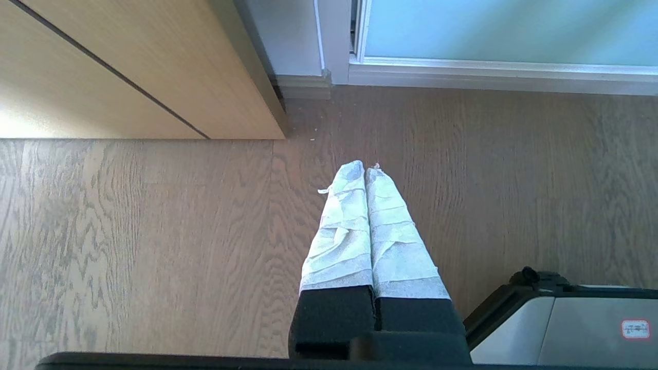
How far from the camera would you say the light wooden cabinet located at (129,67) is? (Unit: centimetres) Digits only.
36.9
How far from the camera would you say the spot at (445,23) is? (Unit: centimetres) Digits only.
50.2
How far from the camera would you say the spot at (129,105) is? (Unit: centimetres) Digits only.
48.5
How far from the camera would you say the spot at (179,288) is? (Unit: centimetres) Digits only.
63.9
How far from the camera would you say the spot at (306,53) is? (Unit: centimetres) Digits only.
55.3
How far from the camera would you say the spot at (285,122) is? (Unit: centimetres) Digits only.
63.9
